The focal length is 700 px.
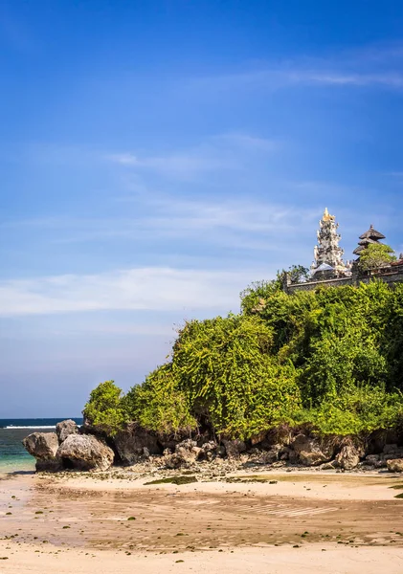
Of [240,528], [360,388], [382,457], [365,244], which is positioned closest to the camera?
[240,528]

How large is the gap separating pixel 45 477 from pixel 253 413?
1260 centimetres

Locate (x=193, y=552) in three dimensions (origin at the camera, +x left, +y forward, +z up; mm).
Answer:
(185, 16812, -6419)

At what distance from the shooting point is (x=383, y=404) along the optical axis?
3650cm

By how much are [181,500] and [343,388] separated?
1590cm

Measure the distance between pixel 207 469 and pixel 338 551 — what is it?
862 inches

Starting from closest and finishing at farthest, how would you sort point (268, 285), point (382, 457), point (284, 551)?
point (284, 551) < point (382, 457) < point (268, 285)

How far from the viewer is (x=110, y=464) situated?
4356 cm

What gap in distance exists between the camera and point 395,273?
1871 inches

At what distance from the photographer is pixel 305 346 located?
4519 centimetres

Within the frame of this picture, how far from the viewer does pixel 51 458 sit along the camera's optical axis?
44219 mm

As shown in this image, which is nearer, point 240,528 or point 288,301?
point 240,528

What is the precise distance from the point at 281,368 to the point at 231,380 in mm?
3313

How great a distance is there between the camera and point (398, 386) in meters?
39.2

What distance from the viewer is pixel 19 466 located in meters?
51.2

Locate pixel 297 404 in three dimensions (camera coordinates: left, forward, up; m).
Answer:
(-5.54, 40.25, -6.78)

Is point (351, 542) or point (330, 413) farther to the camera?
point (330, 413)

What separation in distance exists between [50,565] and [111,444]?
31124 millimetres

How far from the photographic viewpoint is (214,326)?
48594mm

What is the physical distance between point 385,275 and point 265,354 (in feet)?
34.1

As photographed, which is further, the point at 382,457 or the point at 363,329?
the point at 363,329

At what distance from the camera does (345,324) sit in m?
42.9

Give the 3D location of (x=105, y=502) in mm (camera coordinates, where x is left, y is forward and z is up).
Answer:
(3792, 27562, -8552)
